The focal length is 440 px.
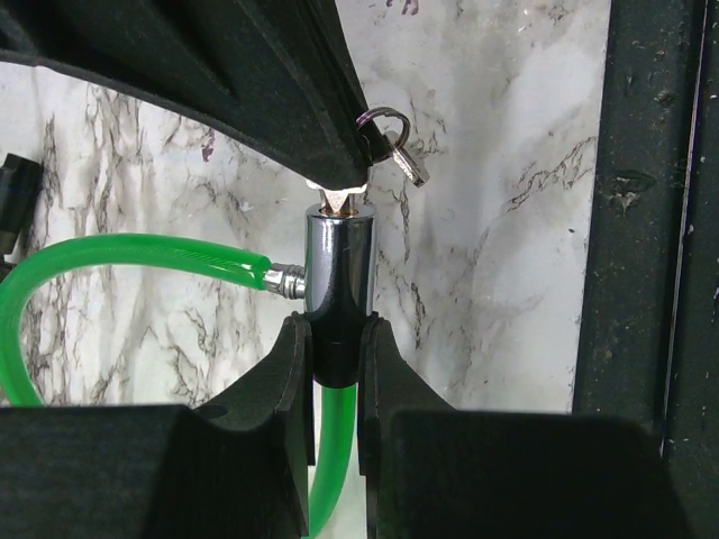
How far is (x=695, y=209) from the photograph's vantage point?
0.523 feet

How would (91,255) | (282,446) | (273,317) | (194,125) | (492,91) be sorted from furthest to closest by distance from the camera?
1. (194,125)
2. (273,317)
3. (492,91)
4. (91,255)
5. (282,446)

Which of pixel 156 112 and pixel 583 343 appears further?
pixel 156 112

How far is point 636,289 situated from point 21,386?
26.0 cm

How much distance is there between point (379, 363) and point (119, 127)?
0.291 meters

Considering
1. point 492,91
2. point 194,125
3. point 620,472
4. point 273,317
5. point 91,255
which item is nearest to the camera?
point 620,472

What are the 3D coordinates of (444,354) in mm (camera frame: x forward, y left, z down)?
(198, -37, 36)

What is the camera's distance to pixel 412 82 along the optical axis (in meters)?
0.206

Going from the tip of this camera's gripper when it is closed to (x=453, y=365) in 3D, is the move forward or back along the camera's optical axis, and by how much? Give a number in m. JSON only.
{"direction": "forward", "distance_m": 0.048}

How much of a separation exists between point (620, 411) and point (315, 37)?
17.1 cm

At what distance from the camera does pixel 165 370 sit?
10.97 inches

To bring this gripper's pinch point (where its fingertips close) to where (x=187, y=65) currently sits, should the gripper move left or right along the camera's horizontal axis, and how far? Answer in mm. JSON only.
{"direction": "left", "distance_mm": 34}

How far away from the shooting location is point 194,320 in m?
0.267

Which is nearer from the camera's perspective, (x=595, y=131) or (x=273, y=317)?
(x=595, y=131)

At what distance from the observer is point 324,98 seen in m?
0.101

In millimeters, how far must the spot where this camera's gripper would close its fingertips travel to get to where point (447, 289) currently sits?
67

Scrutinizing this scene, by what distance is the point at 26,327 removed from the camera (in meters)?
0.351

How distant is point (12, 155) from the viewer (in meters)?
0.330

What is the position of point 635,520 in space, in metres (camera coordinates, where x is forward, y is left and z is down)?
(0.029, -0.018, 0.016)

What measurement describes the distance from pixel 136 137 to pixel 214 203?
8.7 cm

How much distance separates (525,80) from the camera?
0.183m

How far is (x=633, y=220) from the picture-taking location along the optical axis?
16.9cm

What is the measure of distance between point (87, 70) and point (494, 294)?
6.28 inches

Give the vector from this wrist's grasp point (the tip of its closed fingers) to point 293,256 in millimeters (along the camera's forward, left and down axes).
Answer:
(86, 30, -29)

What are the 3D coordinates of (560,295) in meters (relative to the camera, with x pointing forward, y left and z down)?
(0.177, -0.079, 0.008)

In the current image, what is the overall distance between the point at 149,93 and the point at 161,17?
0.065ft

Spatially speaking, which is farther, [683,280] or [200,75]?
[683,280]
